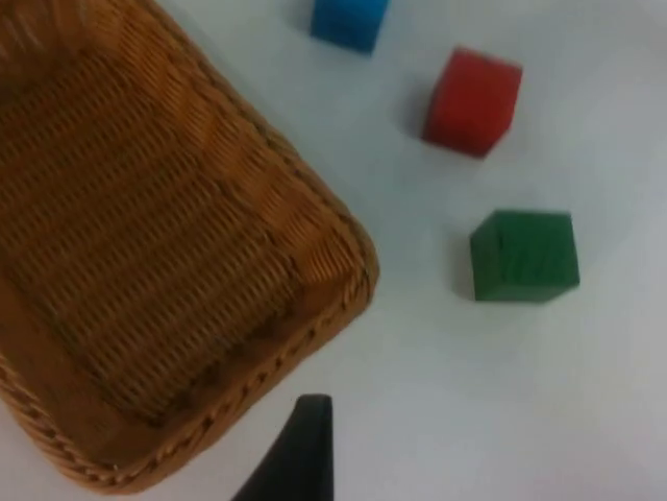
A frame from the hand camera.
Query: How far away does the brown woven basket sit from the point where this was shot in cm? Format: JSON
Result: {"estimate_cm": 39.3}
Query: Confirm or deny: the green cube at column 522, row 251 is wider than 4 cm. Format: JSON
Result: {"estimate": true}
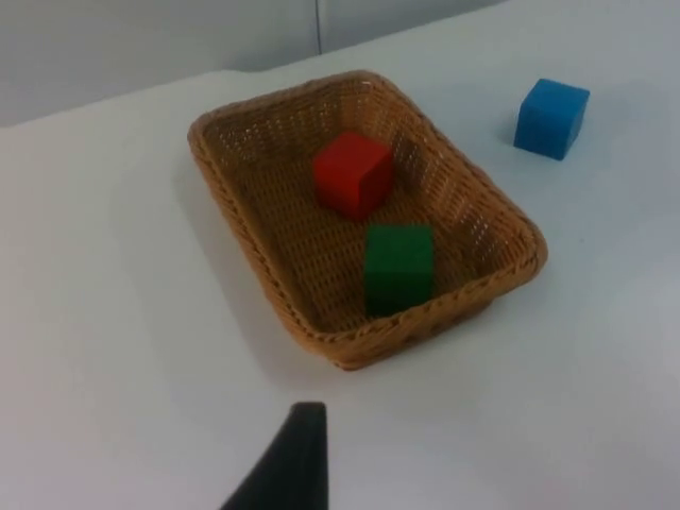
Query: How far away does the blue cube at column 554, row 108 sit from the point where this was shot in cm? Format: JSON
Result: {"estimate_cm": 59.4}
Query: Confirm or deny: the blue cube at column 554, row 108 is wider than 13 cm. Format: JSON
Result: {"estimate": false}
